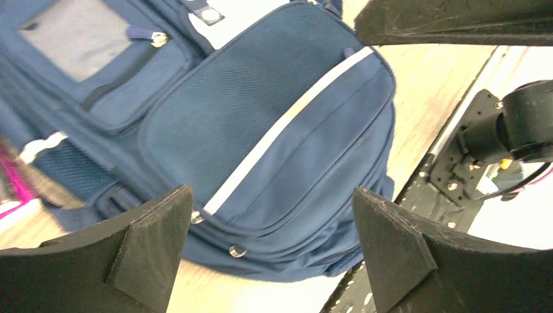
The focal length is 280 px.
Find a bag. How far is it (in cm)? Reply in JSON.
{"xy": [145, 112], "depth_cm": 25.0}
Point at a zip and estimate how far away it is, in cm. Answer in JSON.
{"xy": [137, 34], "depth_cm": 27.5}
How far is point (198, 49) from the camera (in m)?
0.280
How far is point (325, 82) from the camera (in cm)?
26.1
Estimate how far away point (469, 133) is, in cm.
40.3
